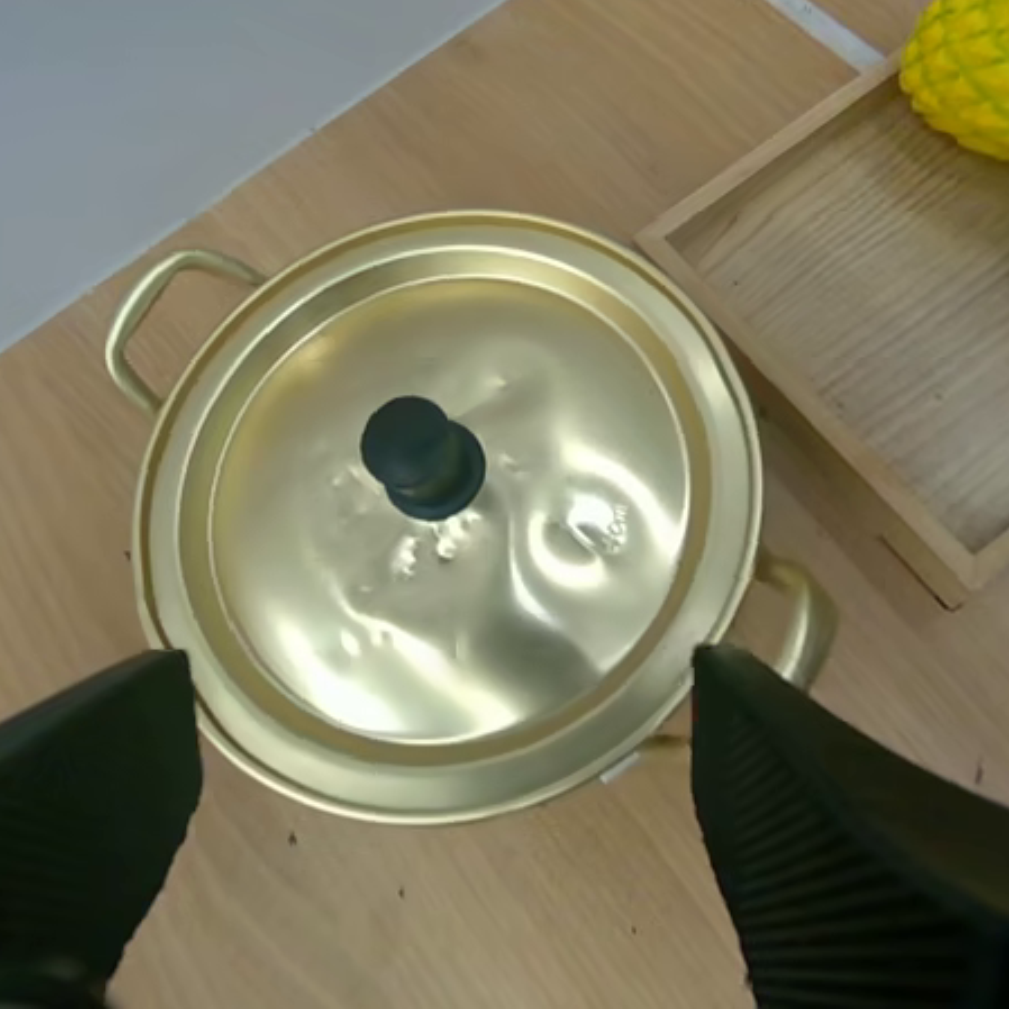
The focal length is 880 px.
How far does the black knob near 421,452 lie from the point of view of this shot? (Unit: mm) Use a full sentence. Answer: The camera sees the black knob near 421,452 at a depth of 207mm.
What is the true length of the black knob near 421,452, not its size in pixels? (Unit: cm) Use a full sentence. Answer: The longest side of the black knob near 421,452 is approximately 3.4cm.
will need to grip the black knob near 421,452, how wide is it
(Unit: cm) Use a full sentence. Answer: Measured across, the black knob near 421,452 comes to 2.4cm.
